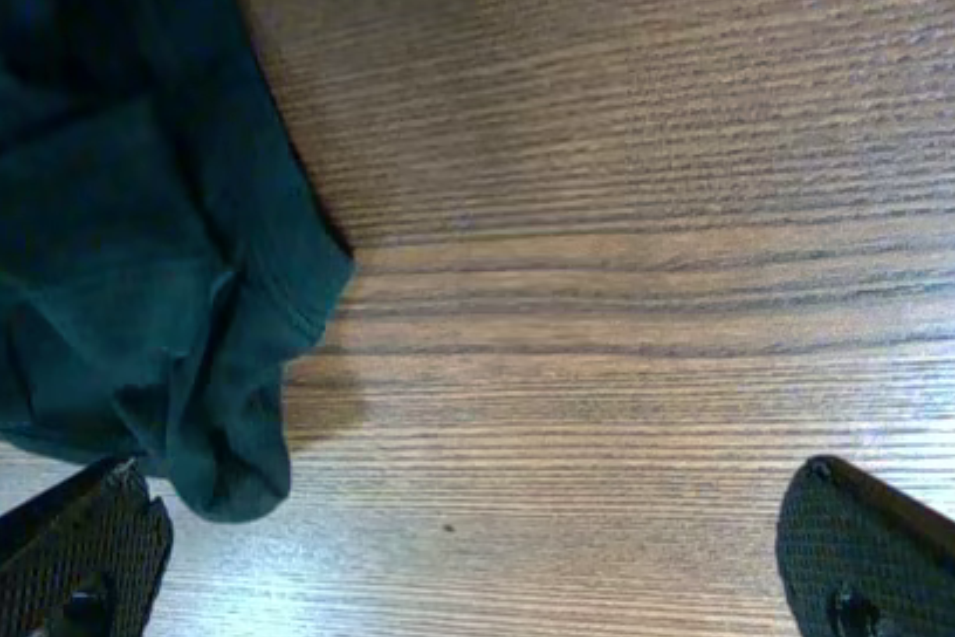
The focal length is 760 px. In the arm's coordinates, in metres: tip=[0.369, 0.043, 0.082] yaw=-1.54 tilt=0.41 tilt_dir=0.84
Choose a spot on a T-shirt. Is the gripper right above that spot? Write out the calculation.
T-shirt: pixel (40, 263)
Going straight down, the gripper lands at: (588, 403)
Gap right in the picture ≈ -0.120 m
Gap up in the picture ≈ 0.034 m
Picture right, in the arm's axes = (cos(yaw), sin(yaw)) = (cos(-1.54), sin(-1.54)) = (0.031, -1.000)
Picture up, in the arm's axes = (-sin(yaw), cos(yaw)) = (1.000, 0.031)
Move = gap right × picture right + gap up × picture up = -0.120 × (0.031, -1.000) + 0.034 × (1.000, 0.031) = (0.030, 0.121) m
Target = tip + move = (0.369, 0.043) + (0.030, 0.121) = (0.399, 0.164) m
Length of the move = √(0.030² + 0.121²) = 0.125 m
Lined up (within 0.02 m)? 0.125 ≥ 0.02, so no
